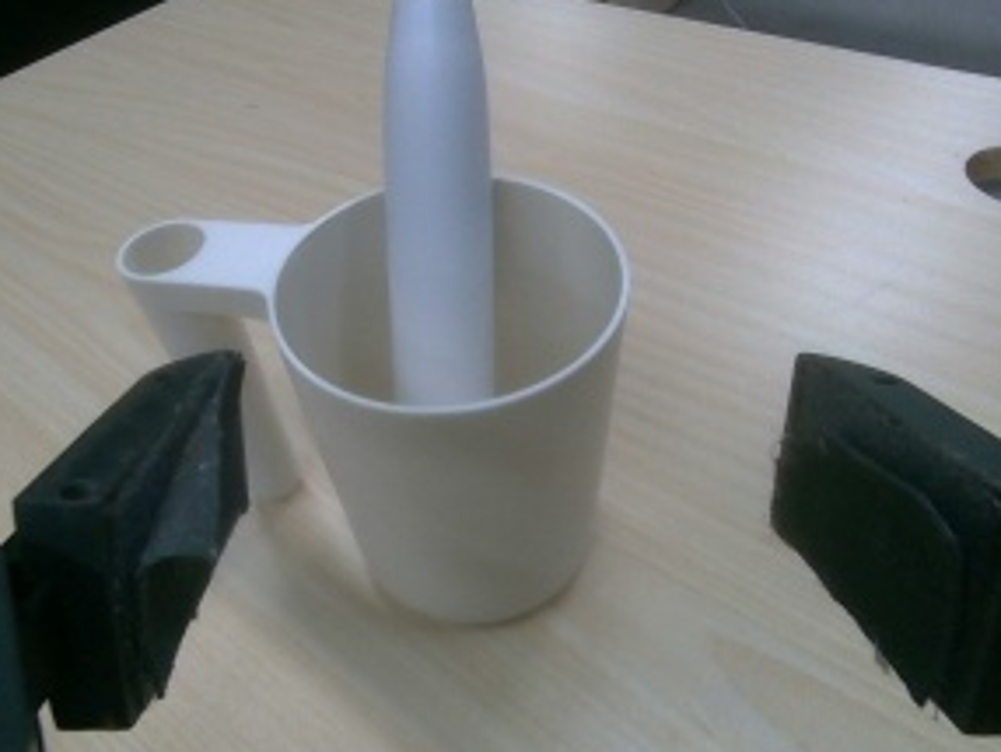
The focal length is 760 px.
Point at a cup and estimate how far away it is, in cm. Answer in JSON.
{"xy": [463, 477], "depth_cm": 15.5}
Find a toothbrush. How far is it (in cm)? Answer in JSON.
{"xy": [439, 159], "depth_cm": 16.1}
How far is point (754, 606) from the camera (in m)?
0.20
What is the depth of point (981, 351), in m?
0.26
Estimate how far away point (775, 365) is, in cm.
26.2
